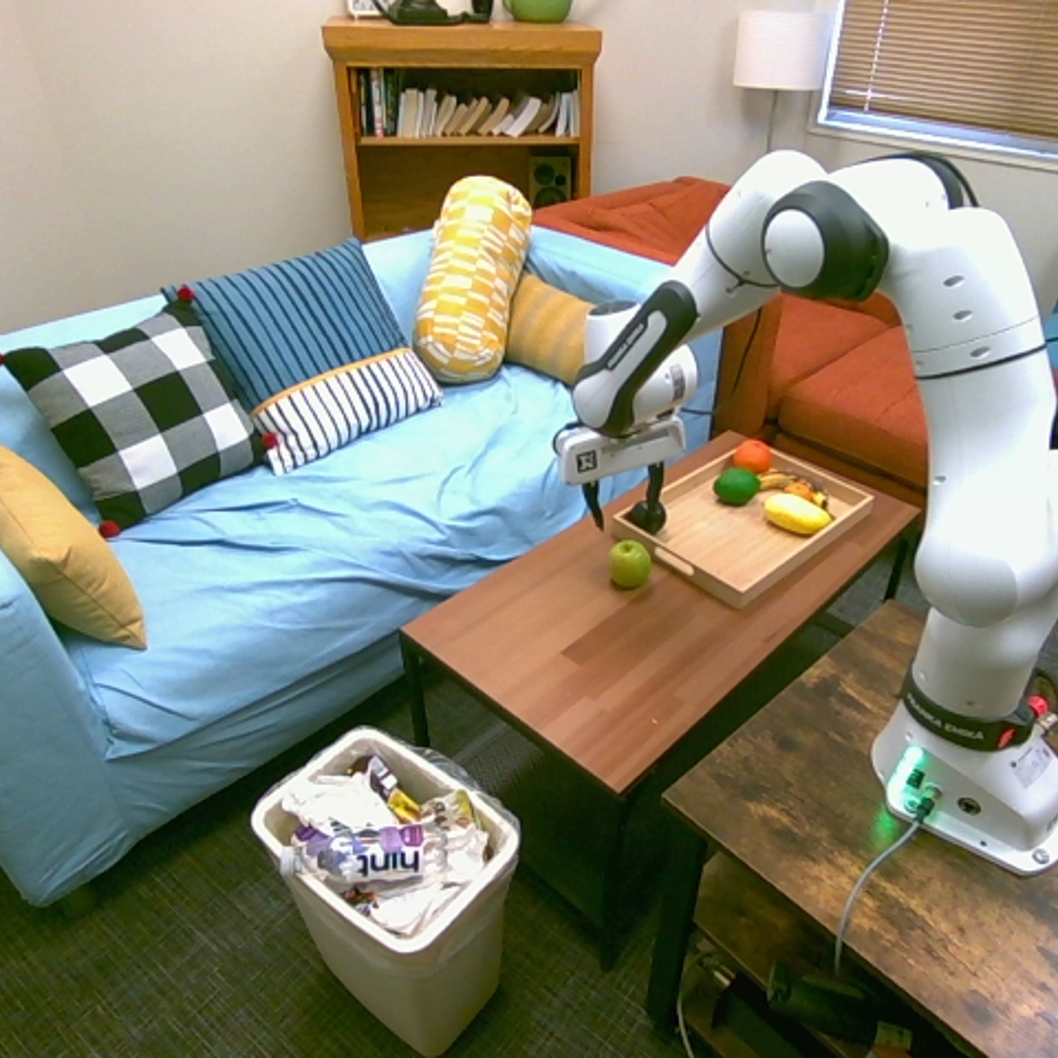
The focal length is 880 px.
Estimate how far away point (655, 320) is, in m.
1.003
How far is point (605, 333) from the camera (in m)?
1.185
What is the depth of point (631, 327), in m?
1.031
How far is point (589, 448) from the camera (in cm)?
128.4
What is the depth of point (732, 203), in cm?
91.0
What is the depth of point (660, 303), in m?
0.989
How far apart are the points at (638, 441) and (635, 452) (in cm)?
1.7
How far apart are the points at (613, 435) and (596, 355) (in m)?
0.138
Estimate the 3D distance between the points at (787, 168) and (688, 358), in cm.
32.5
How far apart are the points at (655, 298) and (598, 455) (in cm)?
34.4
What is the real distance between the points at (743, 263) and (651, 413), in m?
0.265
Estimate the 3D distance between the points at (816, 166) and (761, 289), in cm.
13.4
